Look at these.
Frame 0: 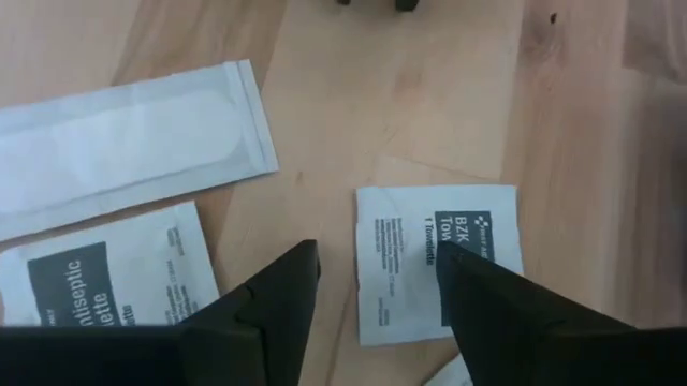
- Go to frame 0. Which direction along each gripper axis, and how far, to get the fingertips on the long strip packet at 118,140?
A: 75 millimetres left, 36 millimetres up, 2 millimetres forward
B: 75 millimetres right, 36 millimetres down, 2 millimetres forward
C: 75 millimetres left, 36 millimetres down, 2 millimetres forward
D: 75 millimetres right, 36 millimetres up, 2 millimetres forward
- A
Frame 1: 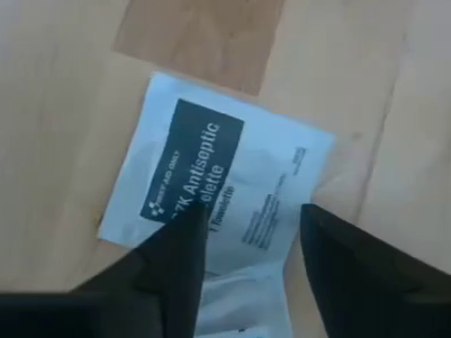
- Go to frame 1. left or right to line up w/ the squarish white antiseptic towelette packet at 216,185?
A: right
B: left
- B
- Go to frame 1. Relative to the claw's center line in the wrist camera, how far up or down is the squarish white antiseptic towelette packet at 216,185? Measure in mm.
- 11 millimetres up.
